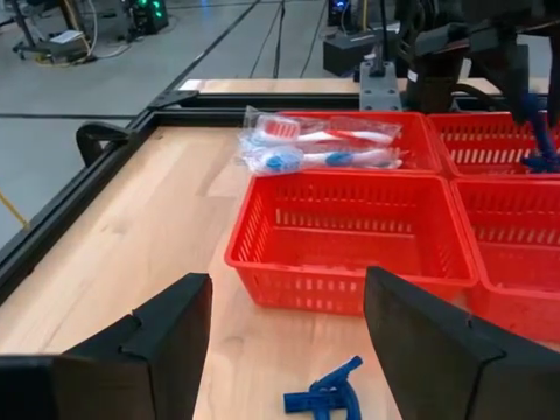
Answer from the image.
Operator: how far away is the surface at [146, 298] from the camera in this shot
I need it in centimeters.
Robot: Around 29.3 centimeters.
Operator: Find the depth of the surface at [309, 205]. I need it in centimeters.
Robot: Around 33.4 centimeters.
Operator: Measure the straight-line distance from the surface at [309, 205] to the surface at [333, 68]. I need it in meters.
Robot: Around 2.728 meters.
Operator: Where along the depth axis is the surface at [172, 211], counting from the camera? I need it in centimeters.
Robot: Around 37.8 centimeters.
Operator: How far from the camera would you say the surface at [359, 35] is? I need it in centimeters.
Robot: Around 283.7 centimeters.
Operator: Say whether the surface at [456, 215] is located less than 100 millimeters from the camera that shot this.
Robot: No.
